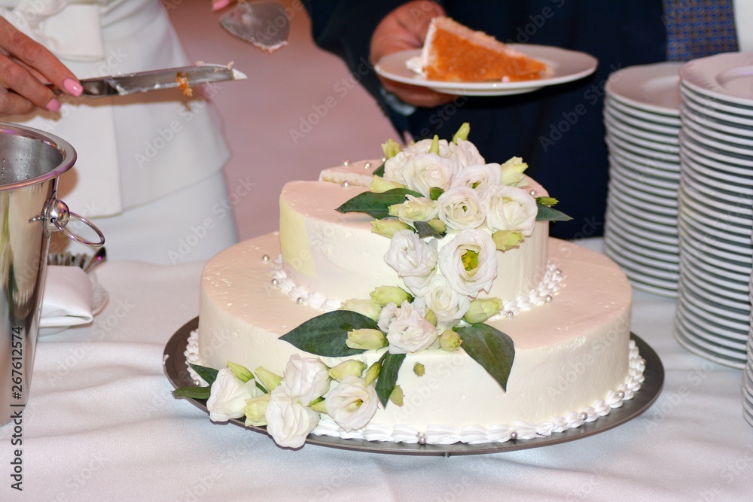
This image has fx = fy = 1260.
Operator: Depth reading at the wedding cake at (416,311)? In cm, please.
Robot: 88.8cm.
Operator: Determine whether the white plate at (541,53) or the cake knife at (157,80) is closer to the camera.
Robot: The cake knife.
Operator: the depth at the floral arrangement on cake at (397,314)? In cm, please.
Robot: 88.8cm.
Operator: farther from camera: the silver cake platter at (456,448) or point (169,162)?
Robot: Point (169,162).
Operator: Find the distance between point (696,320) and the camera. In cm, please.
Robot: 108.8cm.
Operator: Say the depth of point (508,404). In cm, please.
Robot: 93.2cm.
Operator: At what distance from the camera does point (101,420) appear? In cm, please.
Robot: 98.0cm.
